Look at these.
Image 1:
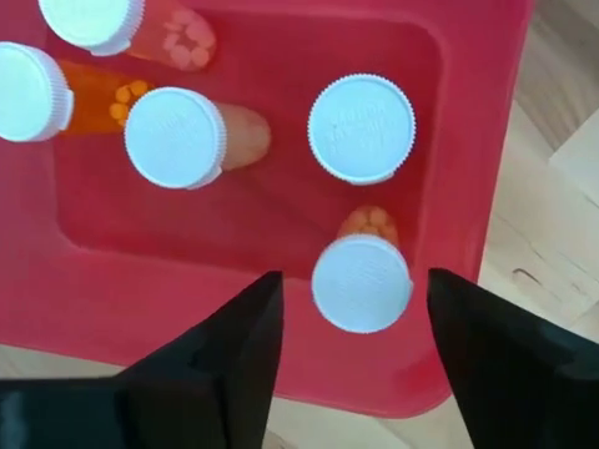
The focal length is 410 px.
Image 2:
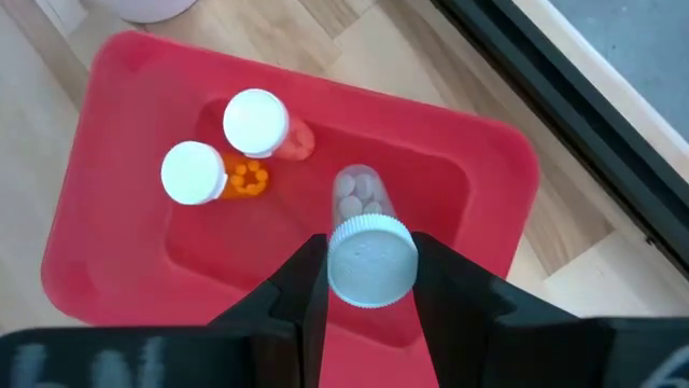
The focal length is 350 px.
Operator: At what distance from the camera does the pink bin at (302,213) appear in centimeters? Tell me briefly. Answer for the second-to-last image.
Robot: Roughly 17.3 cm.
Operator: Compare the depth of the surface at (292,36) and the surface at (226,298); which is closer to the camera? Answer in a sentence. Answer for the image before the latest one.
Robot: The surface at (292,36) is closer.
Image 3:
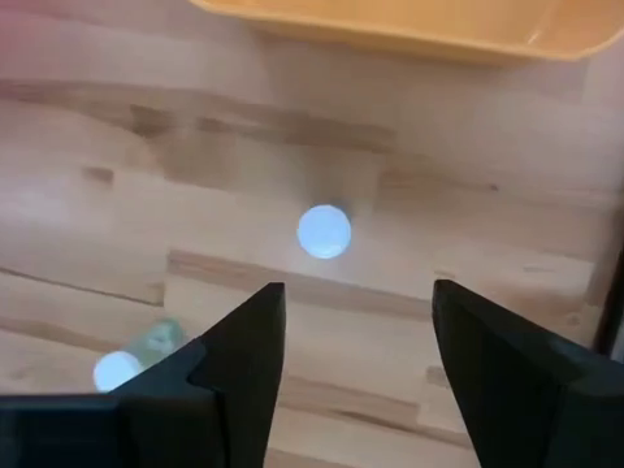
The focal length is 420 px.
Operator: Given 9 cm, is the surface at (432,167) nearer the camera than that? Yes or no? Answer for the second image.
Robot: No
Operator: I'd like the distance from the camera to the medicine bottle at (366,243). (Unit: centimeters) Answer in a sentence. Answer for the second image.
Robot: I'd say 9.3 cm.
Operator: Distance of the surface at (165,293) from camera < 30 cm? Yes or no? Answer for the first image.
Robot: Yes
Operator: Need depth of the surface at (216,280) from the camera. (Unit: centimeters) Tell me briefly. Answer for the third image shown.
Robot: Somewhere near 28.7 cm.
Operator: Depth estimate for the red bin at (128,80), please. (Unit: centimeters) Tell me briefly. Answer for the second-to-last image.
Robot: Looks like 16.2 cm.
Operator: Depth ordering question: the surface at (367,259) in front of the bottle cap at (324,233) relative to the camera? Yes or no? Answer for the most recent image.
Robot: No
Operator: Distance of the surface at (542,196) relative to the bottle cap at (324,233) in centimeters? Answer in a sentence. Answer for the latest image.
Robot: I'd say 13.7 cm.
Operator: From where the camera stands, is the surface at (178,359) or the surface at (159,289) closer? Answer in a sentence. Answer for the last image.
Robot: The nearer one is the surface at (178,359).
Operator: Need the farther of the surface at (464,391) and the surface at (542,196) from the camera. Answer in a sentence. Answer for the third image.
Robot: It would be the surface at (542,196).
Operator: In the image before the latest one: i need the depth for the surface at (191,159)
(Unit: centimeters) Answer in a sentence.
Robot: I'd say 14.2 cm.
